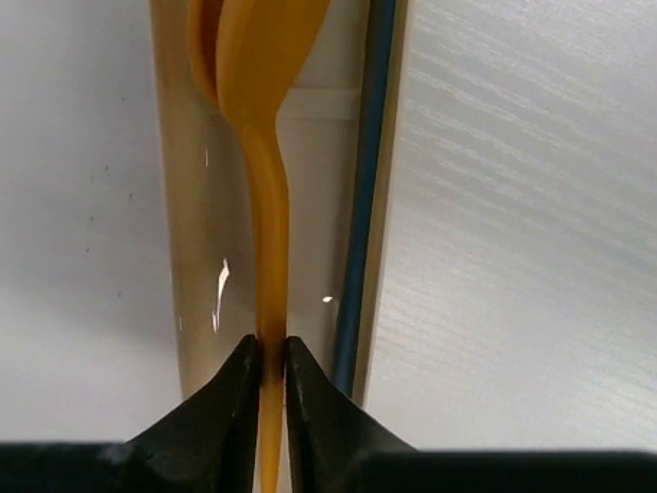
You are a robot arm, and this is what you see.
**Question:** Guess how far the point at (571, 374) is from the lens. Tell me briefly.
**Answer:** I'd estimate 0.164 meters.

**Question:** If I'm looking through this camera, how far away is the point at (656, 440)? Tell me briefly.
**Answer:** Depth: 0.175 meters.

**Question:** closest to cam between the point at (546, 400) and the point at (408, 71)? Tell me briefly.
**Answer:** The point at (408, 71) is in front.

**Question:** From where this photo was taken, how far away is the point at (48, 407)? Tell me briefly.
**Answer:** 0.176 meters or so.

